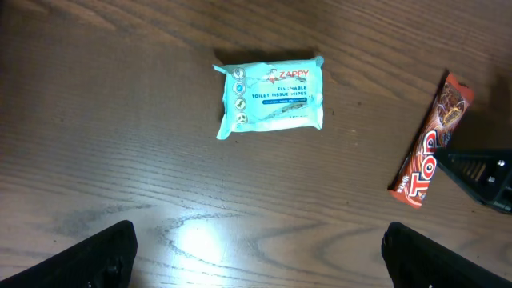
> how far sideways is the orange-red snack packet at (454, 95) from the tool tip
Options: left by 27 centimetres | right by 27 centimetres
right by 27 centimetres
> Please estimate the fingertips' distance from the blue wipes pack.
Options: 12 centimetres | 20 centimetres
20 centimetres
> With 12 centimetres more along my pointing direction, would I still be short of the orange-red snack packet?
Options: Yes | No
Yes
